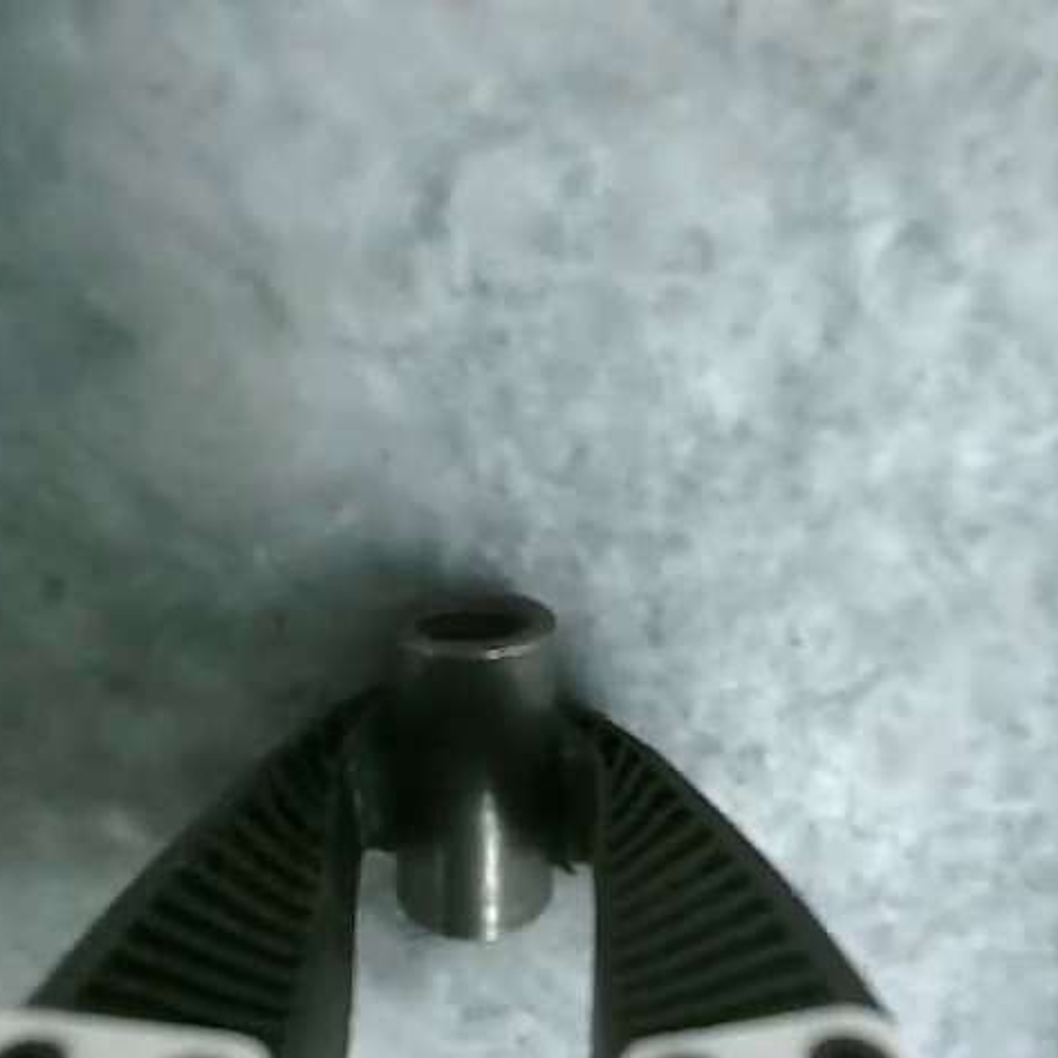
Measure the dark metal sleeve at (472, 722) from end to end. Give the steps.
Physical span ~ 3.4 cm
Edge pixels: (464, 606), (489, 937)
Span in the image = sqrt((489 - 464)**2 + (937 - 606)**2) = 332 px
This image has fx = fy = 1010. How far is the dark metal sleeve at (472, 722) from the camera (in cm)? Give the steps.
Distance from the camera = focal length * physical span / span in the image = 1010 * 3.4 / 332 = 10.3 cm
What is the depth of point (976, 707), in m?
0.109
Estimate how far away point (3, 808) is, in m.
0.114
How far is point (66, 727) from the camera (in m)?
0.113
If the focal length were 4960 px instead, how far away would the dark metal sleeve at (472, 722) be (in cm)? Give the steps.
Distance from the camera = focal length * physical span / span in the image = 4960 * 3.4 / 332 = 50.8 cm
